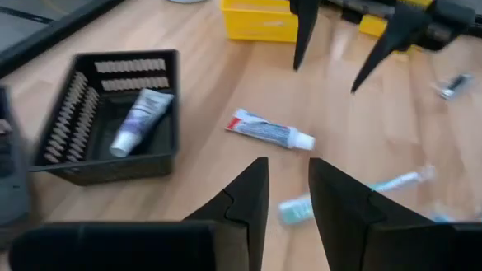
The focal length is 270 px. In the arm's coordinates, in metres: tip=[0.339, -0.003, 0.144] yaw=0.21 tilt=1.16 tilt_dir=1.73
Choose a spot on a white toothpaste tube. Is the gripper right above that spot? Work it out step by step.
White toothpaste tube: at (270, 131)
Where the gripper would land: below the picture
Error right in the picture: about 0.009 m
Error up in the picture: about 0.144 m
Picture right, in the arm's axes = (cos(yaw), sin(yaw)) = (cos(0.21), sin(0.21)) = (0.978, 0.208)
Picture up, in the arm's axes = (-sin(yaw), cos(yaw)) = (-0.208, 0.978)
Move = error right * picture right + error up * picture up = 0.009 * (0.978, 0.208) + 0.144 * (-0.208, 0.978) = (-0.021, 0.143) m
Target = tip + move = (0.339, -0.003) + (-0.021, 0.143) = (0.318, 0.140) m
Distance to move = sqrt((-0.021)^2 + 0.143^2) = 0.145 m
Lined up (within 0.02 m)? 0.145 >= 0.02, so no
